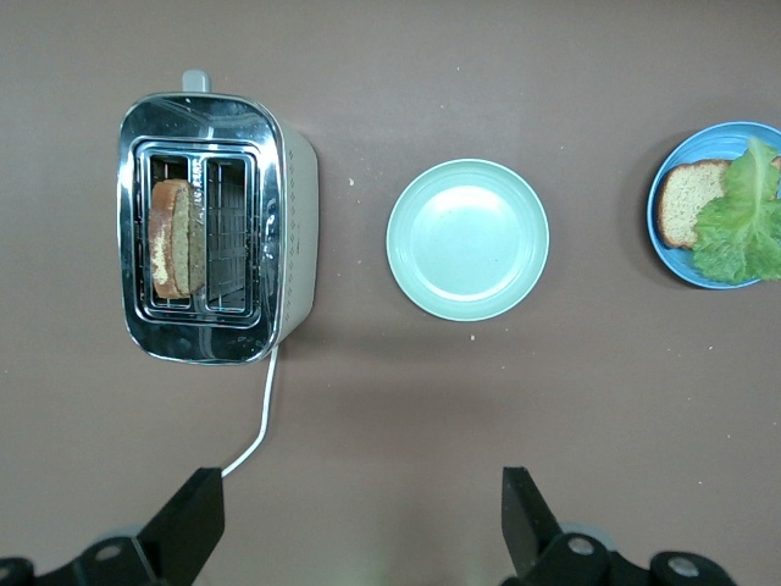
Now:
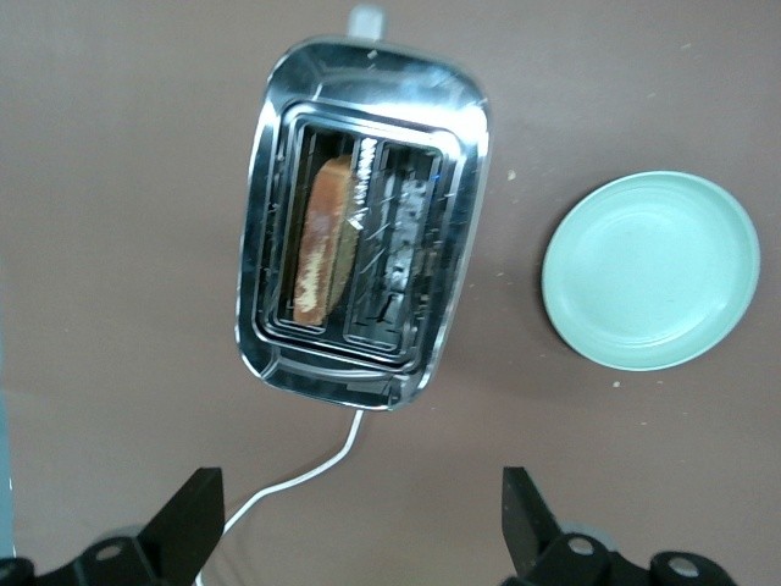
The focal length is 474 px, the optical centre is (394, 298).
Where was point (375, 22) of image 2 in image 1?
[202, 81]
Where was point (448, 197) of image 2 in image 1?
[260, 191]
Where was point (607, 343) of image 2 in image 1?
[454, 303]
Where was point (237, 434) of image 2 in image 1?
[169, 438]
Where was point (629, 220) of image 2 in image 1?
[447, 202]
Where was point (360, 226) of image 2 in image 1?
[202, 222]
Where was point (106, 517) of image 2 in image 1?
[61, 542]
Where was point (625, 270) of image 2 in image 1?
[454, 241]
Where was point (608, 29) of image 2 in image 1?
[399, 64]
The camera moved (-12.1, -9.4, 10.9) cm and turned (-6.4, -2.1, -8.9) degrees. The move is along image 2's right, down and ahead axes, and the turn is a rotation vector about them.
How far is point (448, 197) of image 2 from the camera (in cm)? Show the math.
Same point in image 1: (260, 191)
Lens distortion: small
Corrected for the turn = (260, 191) rotated by (6.4, 2.1, 8.9) degrees = (297, 116)
Parallax in x = 297 − 448 = -151 px
Pixels from centre = 297 − 394 = -97 px
Depth = (focal length × move right − pixels from centre × move ahead) / parallax = (474 × (-12.1) − (-97) × 10.9) / (-151) = (-5735.4 − (-1057.3)) / (-151) = -4678.1 / (-151) = 31.0 cm
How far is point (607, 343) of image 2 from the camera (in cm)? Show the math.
Same point in image 1: (454, 303)
Lens distortion: small
Corrected for the turn = (454, 303) rotated by (6.4, 2.1, 8.9) degrees = (475, 261)
Parallax in x = 475 − 607 = -132 px
Pixels from centre = 475 − 394 = 81 px
Depth = (focal length × move right − pixels from centre × move ahead) / parallax = (474 × (-12.1) − 81 × 10.9) / (-132) = (-5735.4 − 882.9) / (-132) = -6618.3 / (-132) = 50.1 cm
